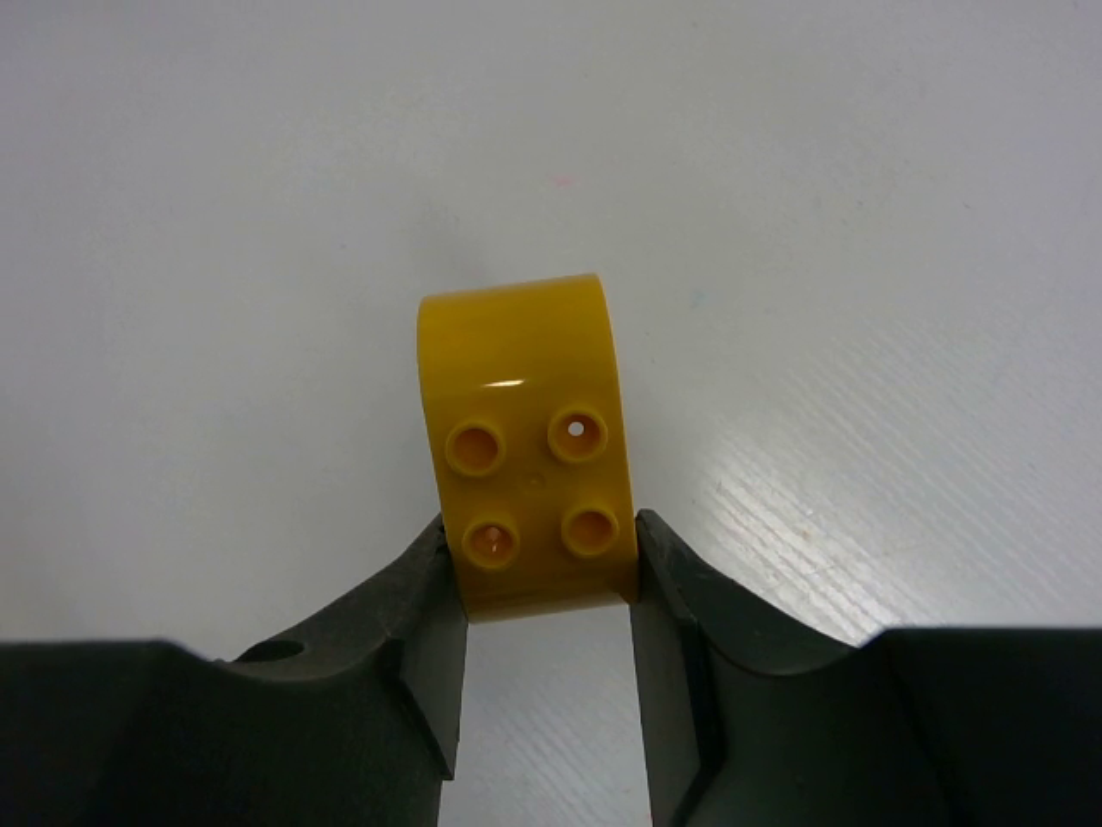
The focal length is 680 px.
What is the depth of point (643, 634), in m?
0.117
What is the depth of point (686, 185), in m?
0.258
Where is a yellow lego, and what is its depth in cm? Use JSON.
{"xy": [513, 360], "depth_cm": 11.1}
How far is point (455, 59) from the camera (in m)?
0.278
